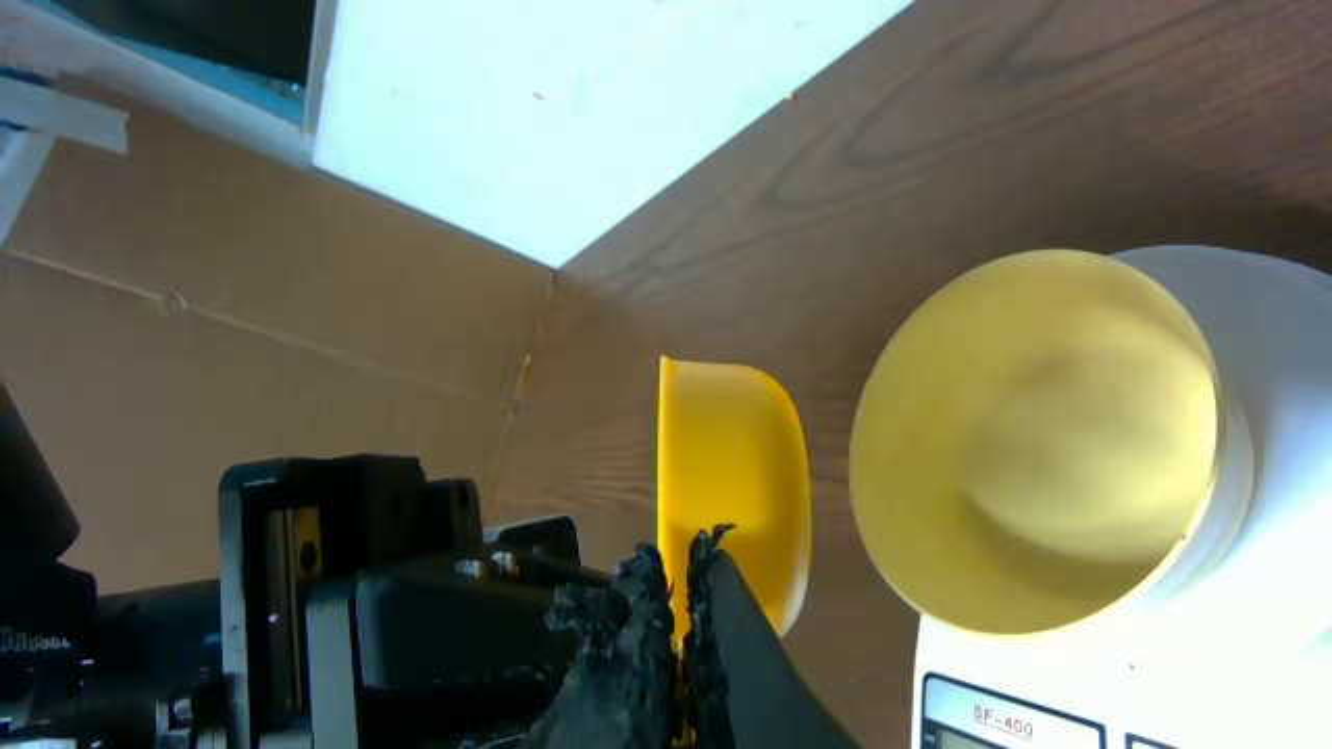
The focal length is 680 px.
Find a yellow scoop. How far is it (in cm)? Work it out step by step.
Pixel: (733, 467)
Endpoints: (658, 500), (808, 500)
Span in pixels = 808 − 658 = 150 px
Actual span ≈ 2.6 cm
Distance = focal length × actual span ÷ span in pixels = 680 × 2.6 ÷ 150 = 11.8 cm
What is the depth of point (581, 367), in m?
0.772
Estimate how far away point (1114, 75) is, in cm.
30.5
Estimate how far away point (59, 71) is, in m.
0.752
